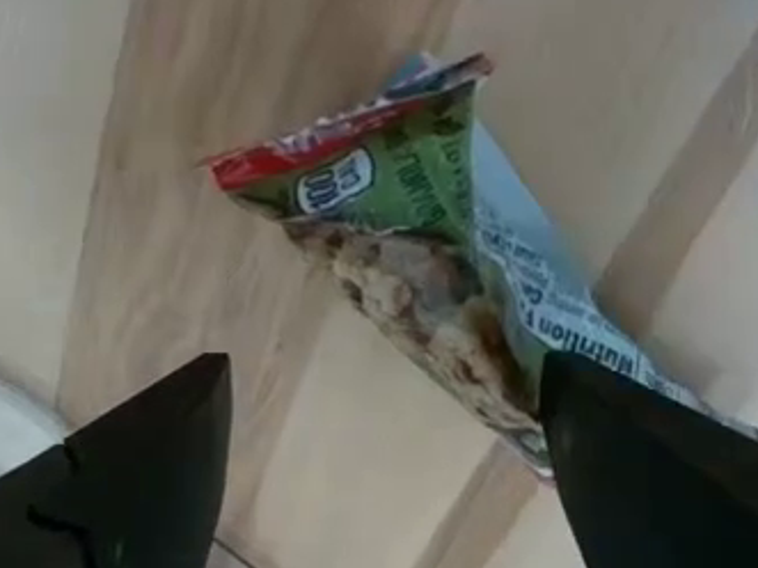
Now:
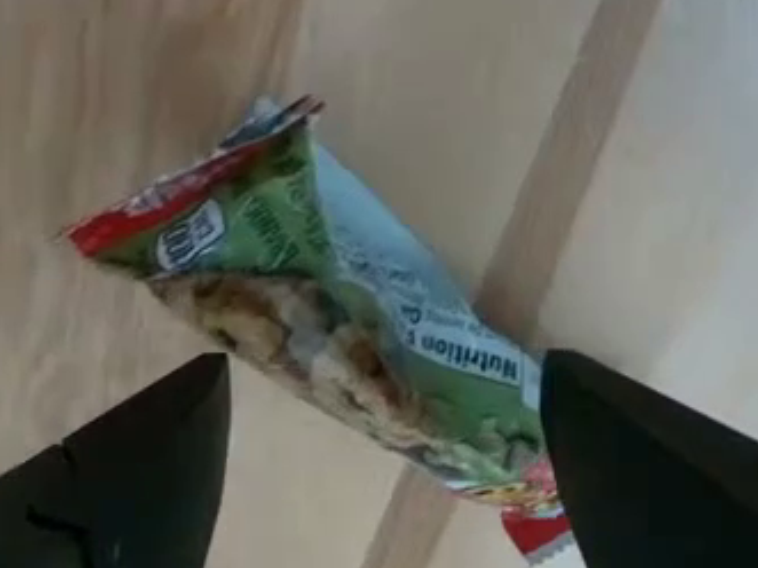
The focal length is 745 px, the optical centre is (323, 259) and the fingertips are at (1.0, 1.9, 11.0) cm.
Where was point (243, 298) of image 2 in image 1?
[378, 254]
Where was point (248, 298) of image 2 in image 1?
[382, 255]
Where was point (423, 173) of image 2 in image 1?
[565, 154]
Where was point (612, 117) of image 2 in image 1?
out of view
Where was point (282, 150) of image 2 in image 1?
[442, 108]
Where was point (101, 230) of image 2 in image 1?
[245, 165]
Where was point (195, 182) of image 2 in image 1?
[348, 129]
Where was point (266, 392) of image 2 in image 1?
[384, 355]
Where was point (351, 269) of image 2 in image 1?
[484, 240]
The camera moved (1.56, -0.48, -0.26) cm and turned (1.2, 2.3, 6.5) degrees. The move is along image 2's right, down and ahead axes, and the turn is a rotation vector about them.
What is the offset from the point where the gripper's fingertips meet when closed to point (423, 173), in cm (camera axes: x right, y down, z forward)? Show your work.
In image 1: (565, 154)
Lens distortion: small
Without the rotation = (565, 154) rotated by (-1.2, -2.3, -6.5) degrees = (519, 146)
Shift in x = 519 - 423 = 96 px
Pixels from centre = 519 - 323 = 196 px
Depth = (focal length · move right - pixels from centre · move ahead) / shift = (745 · 1.56 - 196 · (-0.26)) / 96 = (1162.2 - (-50.96)) / 96 = 1213.16 / 96 = 12.6 cm
Right of the camera = (x - centre x) · depth / focal length = (423 - 323) · 12.6 / 745 = 1.7 cm
Down from the camera = (y - centre y) · depth / focal length = (173 - 259) · 12.6 / 745 = -1.5 cm
From the fingertips = (right, down, depth) - fingertips = (1.7, -1.5, 12.6) - (1.0, 1.9, 11.0) = (0.7, -3.4, 1.6) cm
Would the fingertips close on that exact spot? no
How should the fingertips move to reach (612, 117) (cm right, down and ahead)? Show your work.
In image 1: out of view, so can't triangulate
Estimated depth ≈ 12.2 cm
Right of the camera = (x - centre x) · depth / focal length = (612 - 323) · 12.2 / 745 = 4.7 cm
Down from the camera = (y - centre y) · depth / focal length = (117 - 259) · 12.2 / 745 = -2.3 cm
From the fingertips = (right, down, depth) - fingertips = (4.7, -2.3, 12.2) - (1.0, 1.9, 11.0) = (3.7, -4.2, 1.2) cm
Would the fingertips close on that exact spot? no
